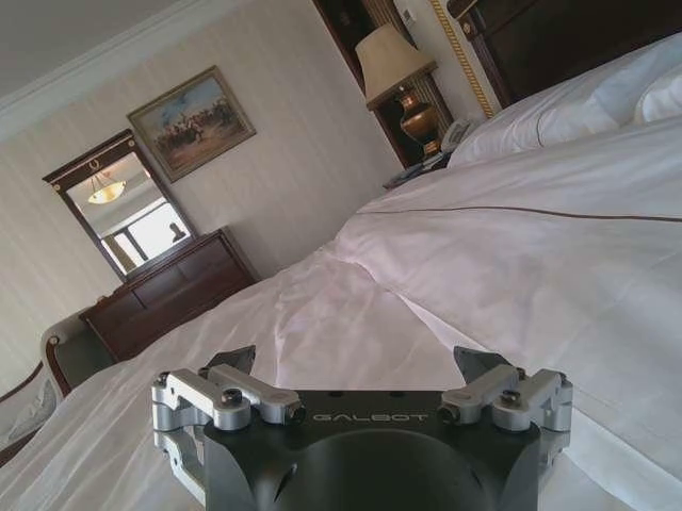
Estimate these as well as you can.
Ranking the spot at pixel (339, 106) and the spot at pixel (455, 110) by depth, the farther comes out as the spot at pixel (339, 106).
The 3D distance between the spot at pixel (455, 110) and the lamp seen at (396, 78) comes to 0.4 m.
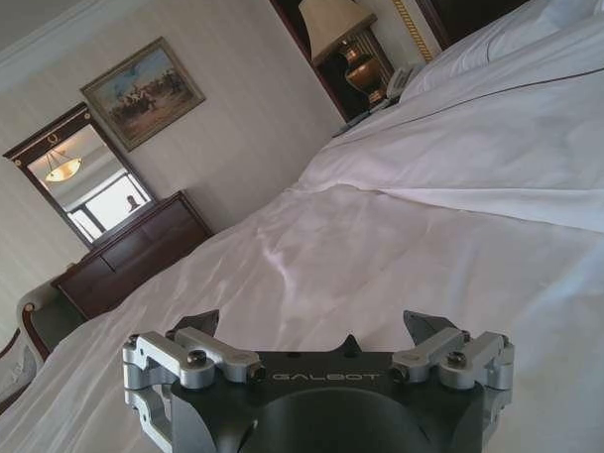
Ranking the white duvet seen at (398, 245) and the spot at pixel (123, 207) by depth, the farther comes out as the spot at pixel (123, 207).
The 3D distance between the white duvet seen at (398, 245) and the spot at pixel (123, 207) comes to 3.2 m.
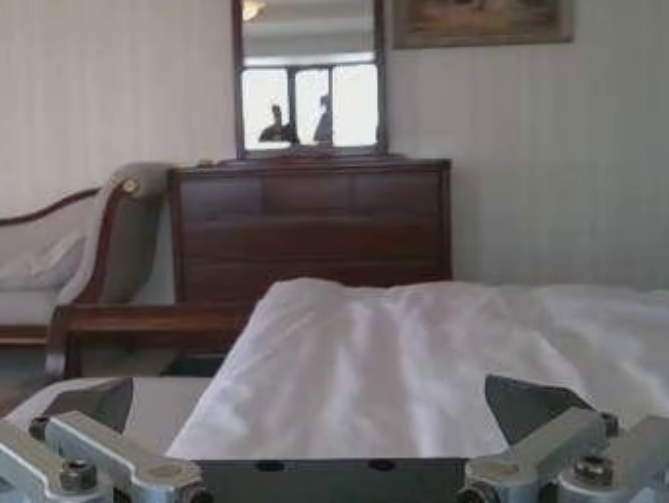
The 3D distance between the spot at pixel (646, 363) and the dresser seen at (310, 228) comes to 2.1 m.
